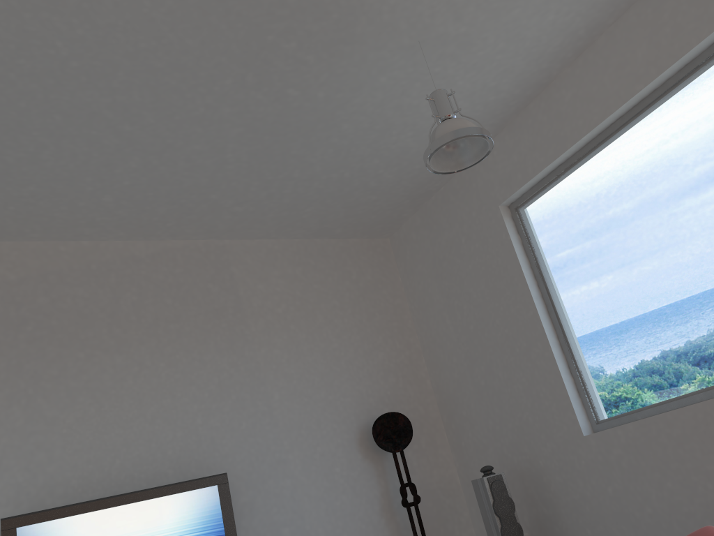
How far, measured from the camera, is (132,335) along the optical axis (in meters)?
4.63

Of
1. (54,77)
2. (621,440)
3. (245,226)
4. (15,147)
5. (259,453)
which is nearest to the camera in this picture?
(54,77)

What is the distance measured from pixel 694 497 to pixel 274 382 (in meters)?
3.00

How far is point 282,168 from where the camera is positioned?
4515 millimetres

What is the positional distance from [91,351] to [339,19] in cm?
288

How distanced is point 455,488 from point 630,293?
2353 mm

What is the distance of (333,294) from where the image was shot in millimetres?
5604

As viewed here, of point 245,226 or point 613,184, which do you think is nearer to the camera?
point 613,184

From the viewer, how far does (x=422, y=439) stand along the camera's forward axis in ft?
17.6

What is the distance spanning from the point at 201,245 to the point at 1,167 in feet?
5.73

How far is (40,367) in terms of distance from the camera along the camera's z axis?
425 centimetres

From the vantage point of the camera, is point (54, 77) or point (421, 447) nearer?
point (54, 77)

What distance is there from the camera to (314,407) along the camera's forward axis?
16.5 feet

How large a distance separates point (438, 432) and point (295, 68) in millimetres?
3402

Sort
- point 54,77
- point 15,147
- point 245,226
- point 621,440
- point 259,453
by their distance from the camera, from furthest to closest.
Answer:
point 245,226, point 259,453, point 621,440, point 15,147, point 54,77

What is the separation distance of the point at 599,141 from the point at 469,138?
48.1 inches

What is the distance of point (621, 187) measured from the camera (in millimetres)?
4037

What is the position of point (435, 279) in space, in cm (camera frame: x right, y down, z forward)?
(71, 10, 556)

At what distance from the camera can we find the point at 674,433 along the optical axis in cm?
363

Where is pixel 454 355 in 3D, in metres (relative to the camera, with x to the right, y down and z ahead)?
(0.84, 0.76, 5.37)

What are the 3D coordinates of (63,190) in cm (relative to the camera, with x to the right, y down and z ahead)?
(-195, -51, 411)

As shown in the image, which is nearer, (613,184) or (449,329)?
(613,184)

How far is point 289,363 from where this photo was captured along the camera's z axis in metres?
5.11
